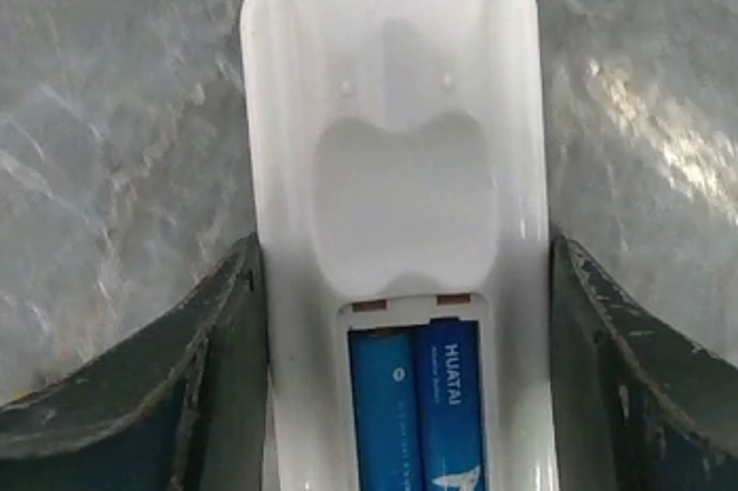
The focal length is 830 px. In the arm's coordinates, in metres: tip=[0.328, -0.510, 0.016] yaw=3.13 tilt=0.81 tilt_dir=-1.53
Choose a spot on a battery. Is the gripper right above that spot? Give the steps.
Battery: at (382, 355)
Where the gripper would land: (417, 265)
Offset right in the picture ≈ -0.005 m
Offset up in the picture ≈ -0.013 m
Picture right, in the arm's axes = (cos(yaw), sin(yaw)) = (cos(3.13), sin(3.13)) = (-1.000, 0.012)
Picture up, in the arm's axes = (-sin(yaw), cos(yaw)) = (-0.012, -1.000)
Move = offset right × picture right + offset up × picture up = -0.005 × (-1.000, 0.012) + (-0.013) × (-0.012, -1.000) = (0.005, 0.013) m
New position = tip + move = (0.328, -0.510) + (0.005, 0.013) = (0.333, -0.497) m
Distance to move = √(0.005² + 0.013²) = 0.014 m
Lined up (within 0.02 m)? 0.014 < 0.02, so yes
